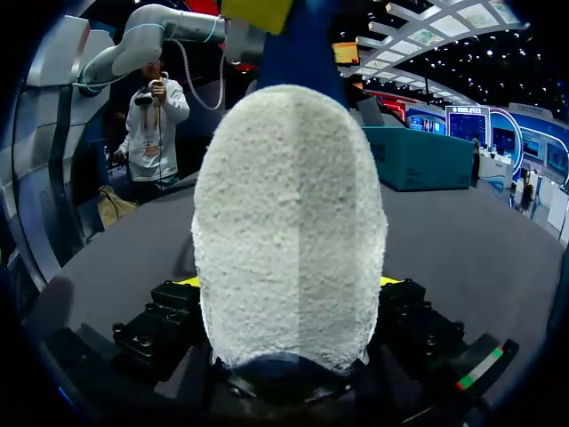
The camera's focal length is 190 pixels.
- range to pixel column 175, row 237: 23.1 cm.
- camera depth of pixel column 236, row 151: 5.0 cm.
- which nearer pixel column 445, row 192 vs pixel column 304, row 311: Pixel column 304, row 311.
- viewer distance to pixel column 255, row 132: 5.0 cm.
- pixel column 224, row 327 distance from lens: 4.8 cm.
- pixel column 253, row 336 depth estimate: 4.5 cm.
